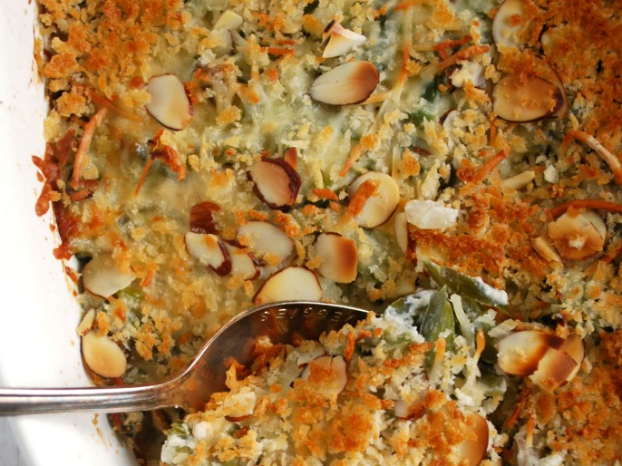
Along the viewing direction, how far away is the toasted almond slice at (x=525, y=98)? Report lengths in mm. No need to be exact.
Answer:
327 millimetres
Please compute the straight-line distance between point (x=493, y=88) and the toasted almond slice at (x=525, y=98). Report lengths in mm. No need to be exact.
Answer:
11 millimetres
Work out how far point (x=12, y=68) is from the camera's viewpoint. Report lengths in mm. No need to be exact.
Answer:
312 millimetres
